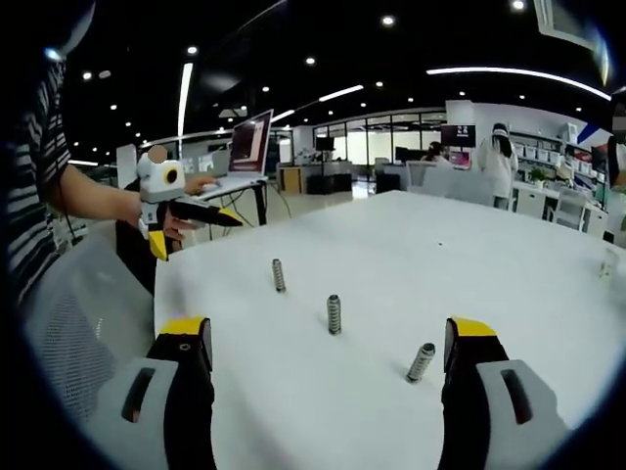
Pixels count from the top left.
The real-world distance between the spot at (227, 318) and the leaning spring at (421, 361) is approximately 258 millimeters.
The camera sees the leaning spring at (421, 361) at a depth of 147 millimeters.
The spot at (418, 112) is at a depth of 4489 millimeters.
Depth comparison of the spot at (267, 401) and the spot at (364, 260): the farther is the spot at (364, 260).
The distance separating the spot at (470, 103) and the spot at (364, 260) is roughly 5658 millimeters.
